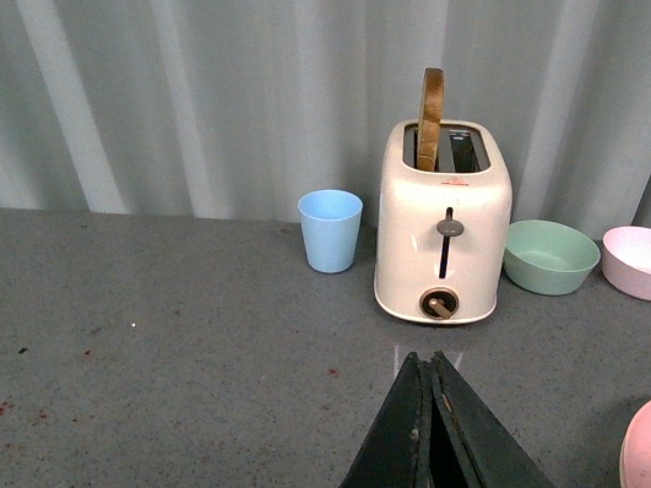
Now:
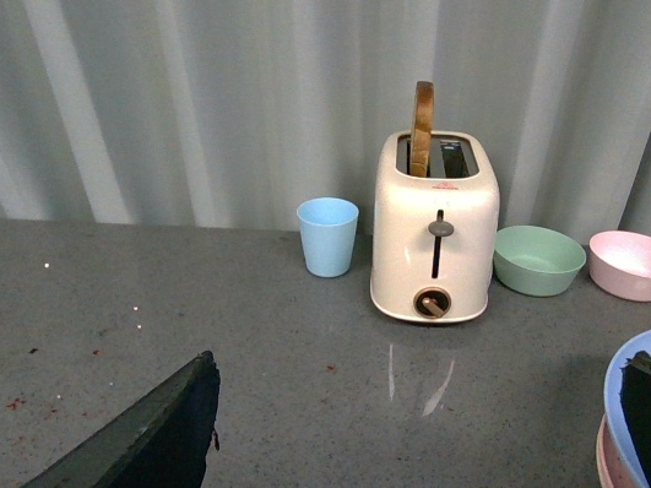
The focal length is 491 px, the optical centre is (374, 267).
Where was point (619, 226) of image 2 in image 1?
[634, 219]
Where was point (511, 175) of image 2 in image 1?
[523, 167]
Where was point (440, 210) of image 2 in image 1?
[449, 207]
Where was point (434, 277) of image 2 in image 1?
[442, 278]
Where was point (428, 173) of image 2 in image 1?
[436, 166]
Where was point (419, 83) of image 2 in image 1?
[428, 70]
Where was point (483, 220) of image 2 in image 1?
[494, 218]
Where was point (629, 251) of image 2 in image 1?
[645, 249]
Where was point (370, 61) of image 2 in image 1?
[376, 46]
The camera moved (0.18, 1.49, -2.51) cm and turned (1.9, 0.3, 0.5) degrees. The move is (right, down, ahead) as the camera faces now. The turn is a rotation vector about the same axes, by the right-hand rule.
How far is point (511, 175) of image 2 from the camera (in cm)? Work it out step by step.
In image 1: (523, 167)
Lens distortion: small
Without the rotation = (523, 167) rotated by (-1.9, -0.3, -0.5) degrees = (518, 183)
Parallax in y = 183 - 175 = 8 px, too small to triangulate
Estimated depth ≈ 68.1 cm
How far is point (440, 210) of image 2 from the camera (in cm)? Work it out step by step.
In image 1: (449, 207)
Lens distortion: small
Without the rotation = (449, 207) rotated by (-1.9, -0.3, -0.5) degrees = (446, 223)
Parallax in y = 223 - 210 = 13 px
Pixels from centre = 223 - 267 = -44 px
Depth = (focal length · move down - pixels from centre · move ahead) / parallax = (491 · 1.49 - (-44) · (-2.51)) / 13 = (731.59 - 110.44) / 13 = 621.15 / 13 = 47.8 cm
